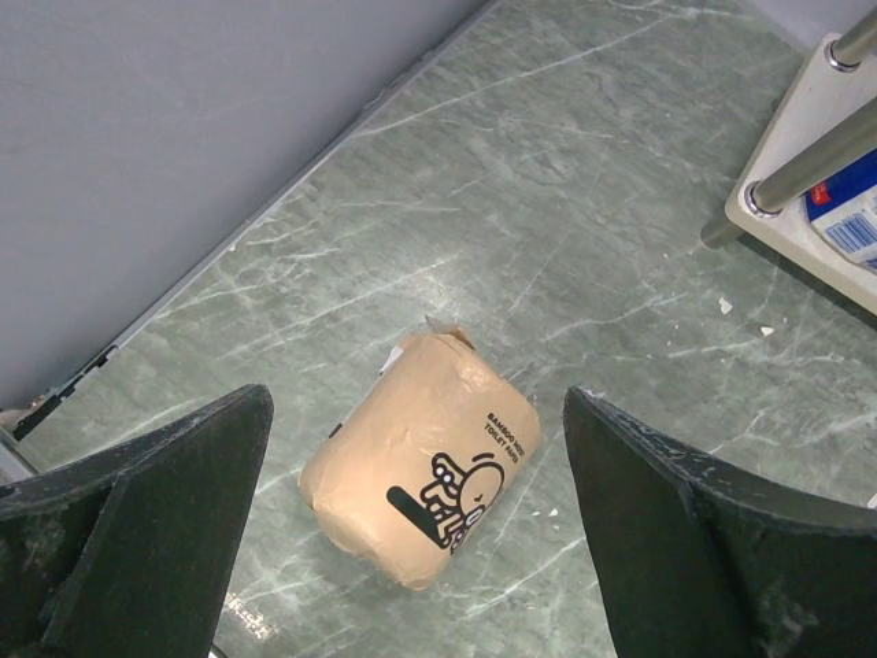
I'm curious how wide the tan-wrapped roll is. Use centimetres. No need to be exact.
12
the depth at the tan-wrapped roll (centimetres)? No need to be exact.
28
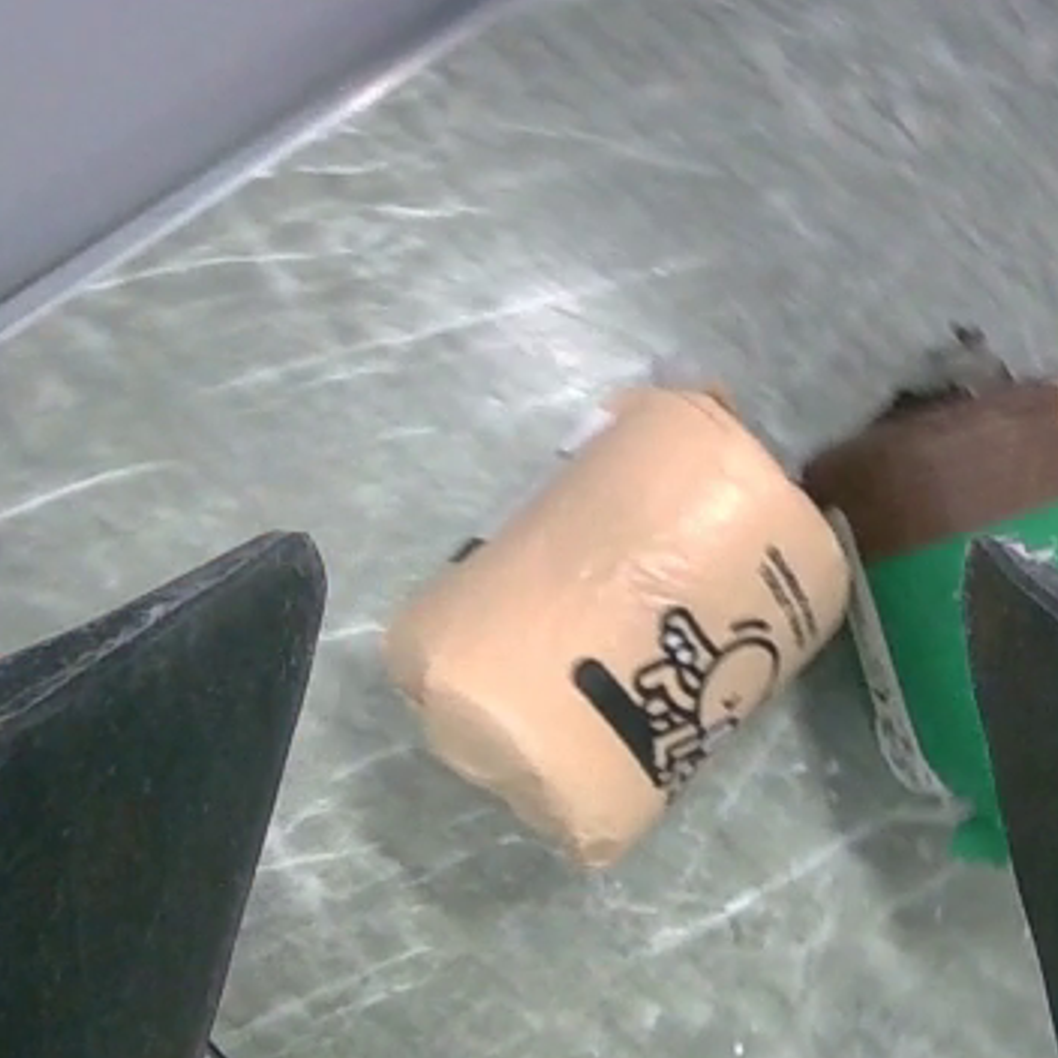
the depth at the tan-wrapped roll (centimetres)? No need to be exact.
33
